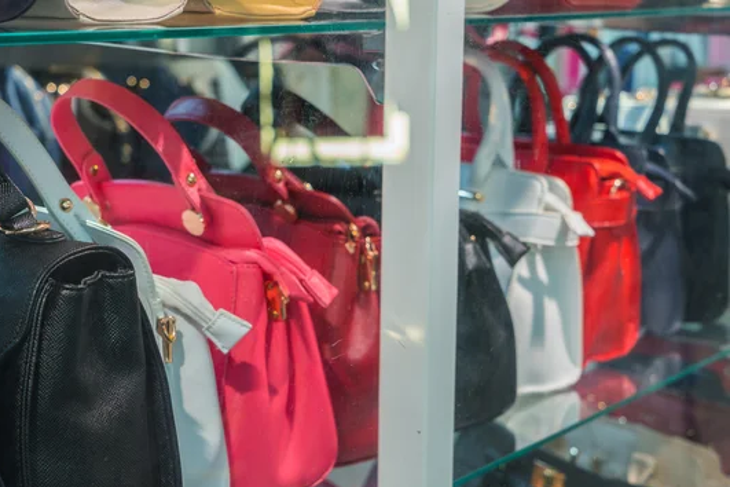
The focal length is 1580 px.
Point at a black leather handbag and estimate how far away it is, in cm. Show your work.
Position in the image: (646, 164)
Edge pixels: (597, 40), (677, 329)
Apparent size = √((677 - 597)² + (329 - 40)²) = 300 px
Real size ≈ 32.3 cm
Distance from the camera = focal length × real size / apparent size = 1580 × 32.3 / 300 = 170.1 cm
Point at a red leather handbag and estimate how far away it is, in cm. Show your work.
Position in the image: (233, 282)
Edge pixels: (101, 80), (323, 476)
Apparent size = √((323 - 101)² + (476 - 80)²) = 454 px
Real size ≈ 36.6 cm
Distance from the camera = focal length × real size / apparent size = 1580 × 36.6 / 454 = 127.4 cm
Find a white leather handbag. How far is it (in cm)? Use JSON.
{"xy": [154, 301], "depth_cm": 115.9}
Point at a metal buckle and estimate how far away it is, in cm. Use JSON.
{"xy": [25, 230], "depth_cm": 107.2}
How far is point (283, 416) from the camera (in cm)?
128.0
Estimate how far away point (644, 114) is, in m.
1.79
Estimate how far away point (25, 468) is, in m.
1.05
